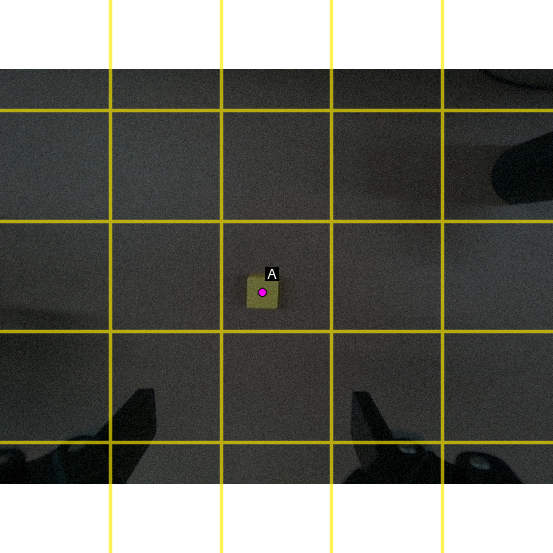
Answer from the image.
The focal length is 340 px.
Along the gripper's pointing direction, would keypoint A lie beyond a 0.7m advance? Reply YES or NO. NO.
